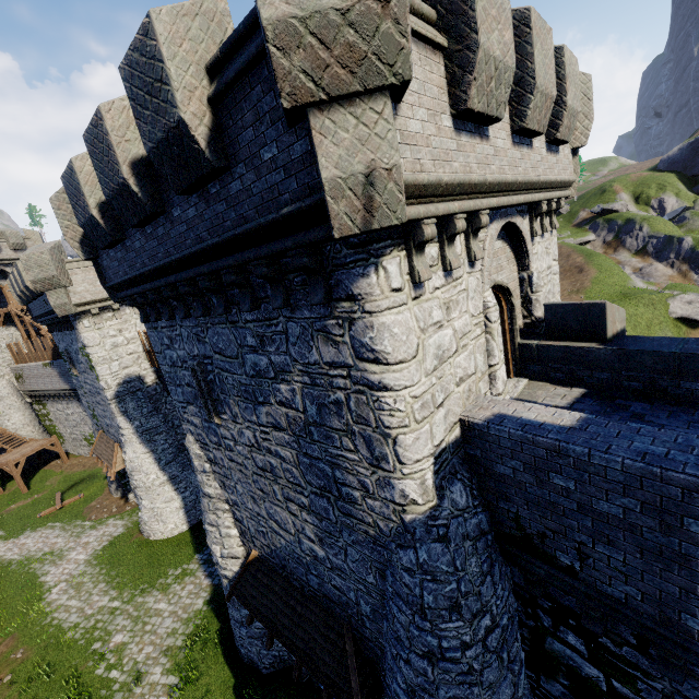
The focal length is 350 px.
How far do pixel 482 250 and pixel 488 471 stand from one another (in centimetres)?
406

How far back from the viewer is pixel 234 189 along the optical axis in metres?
5.12

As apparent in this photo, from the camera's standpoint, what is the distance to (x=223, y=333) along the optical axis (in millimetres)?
7902

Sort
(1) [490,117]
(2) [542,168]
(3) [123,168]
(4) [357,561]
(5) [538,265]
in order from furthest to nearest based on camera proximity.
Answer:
(5) [538,265] → (2) [542,168] → (4) [357,561] → (3) [123,168] → (1) [490,117]

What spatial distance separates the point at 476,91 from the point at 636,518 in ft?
19.9

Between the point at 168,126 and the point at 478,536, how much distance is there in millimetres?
8033

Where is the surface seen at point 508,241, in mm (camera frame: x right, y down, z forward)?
(4057, -2746, 8922)

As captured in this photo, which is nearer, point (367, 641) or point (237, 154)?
point (237, 154)

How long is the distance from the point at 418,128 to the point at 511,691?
9.54 meters

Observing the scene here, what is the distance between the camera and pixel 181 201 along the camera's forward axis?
20.4 ft

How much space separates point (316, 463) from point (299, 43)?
6.51 meters

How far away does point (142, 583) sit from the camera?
1806 cm

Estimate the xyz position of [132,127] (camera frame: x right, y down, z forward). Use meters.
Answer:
(-3.89, -3.99, 6.28)

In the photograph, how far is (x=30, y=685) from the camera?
14172 mm

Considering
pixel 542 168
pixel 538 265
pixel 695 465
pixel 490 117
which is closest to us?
pixel 695 465

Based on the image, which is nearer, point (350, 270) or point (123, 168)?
point (350, 270)

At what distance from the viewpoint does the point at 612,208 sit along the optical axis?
52.9 metres

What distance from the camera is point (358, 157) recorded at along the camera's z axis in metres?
3.76

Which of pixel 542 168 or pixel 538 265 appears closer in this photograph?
pixel 542 168

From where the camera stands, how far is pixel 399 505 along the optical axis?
586 centimetres

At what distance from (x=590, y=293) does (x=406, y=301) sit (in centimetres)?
3936

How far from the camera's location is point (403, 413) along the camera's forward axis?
208 inches

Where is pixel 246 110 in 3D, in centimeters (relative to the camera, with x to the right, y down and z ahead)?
(-131, -303, 444)
